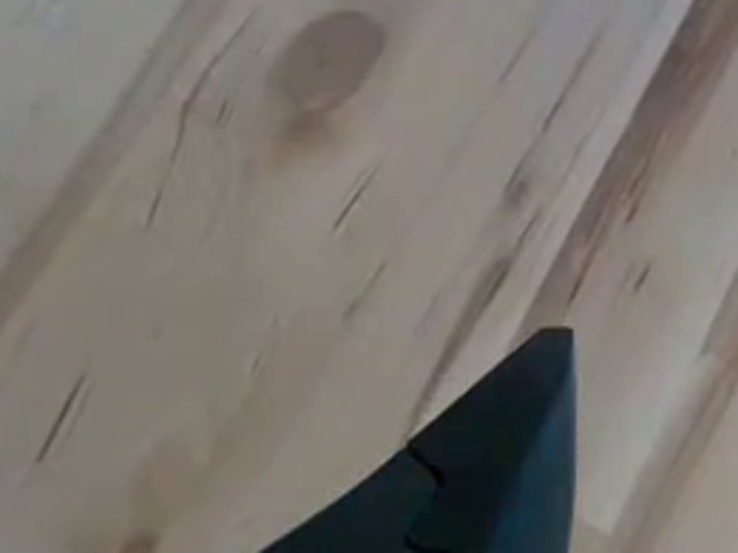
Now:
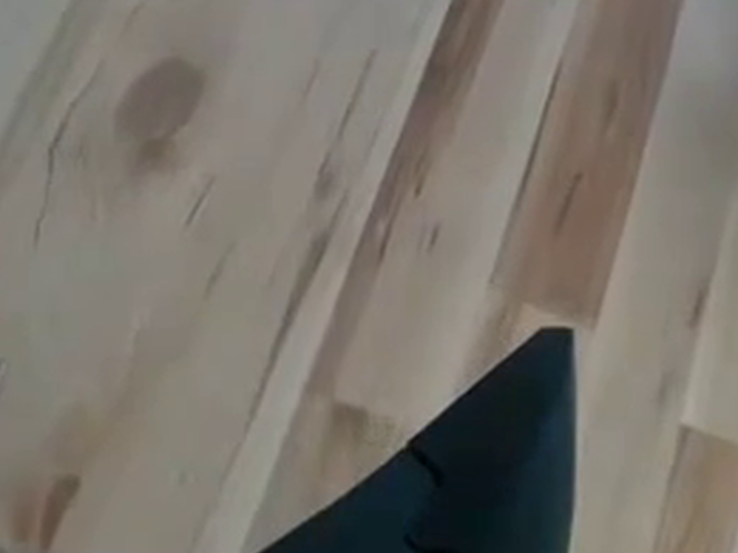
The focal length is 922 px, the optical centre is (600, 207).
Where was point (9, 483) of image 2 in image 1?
[75, 531]
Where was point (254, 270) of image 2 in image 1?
[411, 295]
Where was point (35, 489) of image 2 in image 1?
[105, 542]
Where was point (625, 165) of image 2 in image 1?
out of view
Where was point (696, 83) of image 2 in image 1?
out of view
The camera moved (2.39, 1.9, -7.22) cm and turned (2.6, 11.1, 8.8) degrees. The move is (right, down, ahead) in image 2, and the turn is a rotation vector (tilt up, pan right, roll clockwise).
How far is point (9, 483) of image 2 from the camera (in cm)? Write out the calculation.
Same point in image 1: (75, 531)
Lens distortion: too large to triangulate
Estimated depth ~ 22.0 cm
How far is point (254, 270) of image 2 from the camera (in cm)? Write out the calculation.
Same point in image 1: (411, 295)
Lens distortion: small
Without the rotation = (411, 295) rotated by (-2.6, -11.1, -8.8) degrees = (234, 388)
Parallax in y = 388 - 270 = 118 px
Pixels from centre = 388 - 207 = 181 px
Depth = (focal length * move down - pixels from centre * move ahead) / parallax = (922 * 1.9 - 181 * (-7.22)) / 118 = (1751.8 - (-1306.82)) / 118 = 3058.62 / 118 = 25.9 cm
